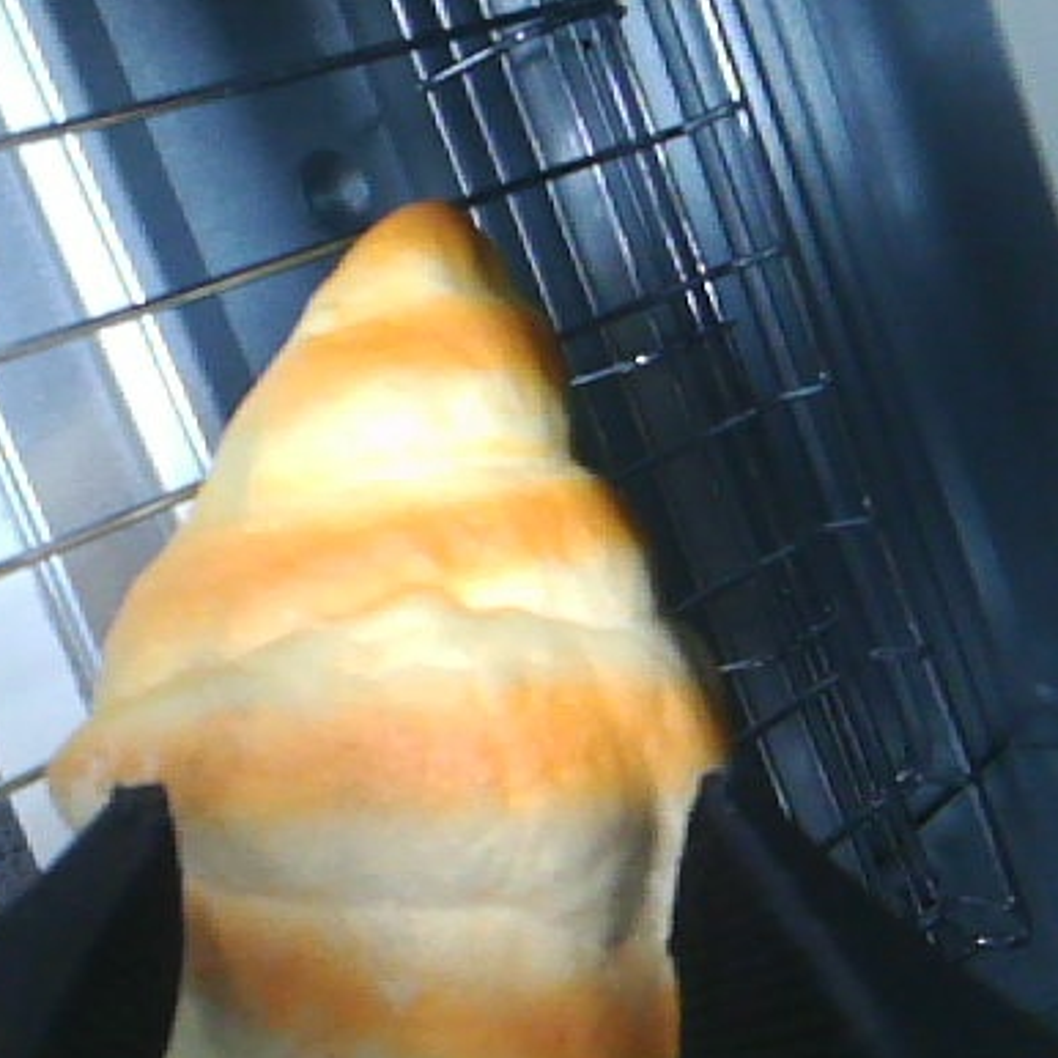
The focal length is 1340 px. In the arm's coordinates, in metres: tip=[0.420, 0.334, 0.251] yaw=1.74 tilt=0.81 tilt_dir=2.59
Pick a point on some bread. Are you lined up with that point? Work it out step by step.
Bread: pixel (417, 708)
Going straight down, the gripper lands at: (407, 879)
Offset right in the picture ≈ 0.002 m
Offset up in the picture ≈ 0.016 m
Picture right, in the arm's axes = (cos(yaw), sin(yaw)) = (cos(1.74), sin(1.74)) = (-0.168, 0.986)
Picture up, in the arm's axes = (-sin(yaw), cos(yaw)) = (-0.986, -0.168)
Move = offset right · picture right + offset up · picture up = 0.002 · (-0.168, 0.986) + 0.016 · (-0.986, -0.168) = (-0.016, -0.001) m
Target = tip + move = (0.420, 0.334) + (-0.016, -0.001) = (0.404, 0.333) m
Length of the move = √((-0.016)² + (-0.001)²) = 0.016 m
Lined up (within 0.02 m)? 0.016 < 0.02, so yes
